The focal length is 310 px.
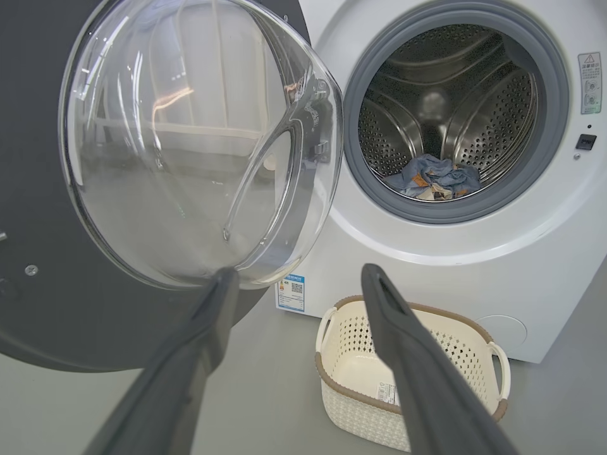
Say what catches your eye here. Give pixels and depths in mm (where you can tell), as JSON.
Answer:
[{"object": "door", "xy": [195, 145]}, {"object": "basket", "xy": [346, 354], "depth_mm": 620}]

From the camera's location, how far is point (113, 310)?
0.244 metres

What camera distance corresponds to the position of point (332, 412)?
0.473m

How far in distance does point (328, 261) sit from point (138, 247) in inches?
16.39

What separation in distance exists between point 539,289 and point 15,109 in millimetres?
679

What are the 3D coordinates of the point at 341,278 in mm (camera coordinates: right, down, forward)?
(75, 104, 626)

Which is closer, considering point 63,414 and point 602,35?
point 602,35

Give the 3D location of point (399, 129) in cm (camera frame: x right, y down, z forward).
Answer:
(24.4, -24.8, 77.5)

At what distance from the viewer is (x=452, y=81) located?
694 millimetres

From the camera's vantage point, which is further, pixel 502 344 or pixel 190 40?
pixel 502 344

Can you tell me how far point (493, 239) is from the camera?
51.3cm

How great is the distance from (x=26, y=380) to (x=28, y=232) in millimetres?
605

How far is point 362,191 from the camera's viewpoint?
54.6 cm

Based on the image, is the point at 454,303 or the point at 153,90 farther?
the point at 454,303

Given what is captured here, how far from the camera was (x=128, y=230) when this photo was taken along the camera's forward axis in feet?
0.753

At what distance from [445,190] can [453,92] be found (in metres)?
0.257

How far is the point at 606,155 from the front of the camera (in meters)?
0.406

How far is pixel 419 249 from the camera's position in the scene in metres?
0.562
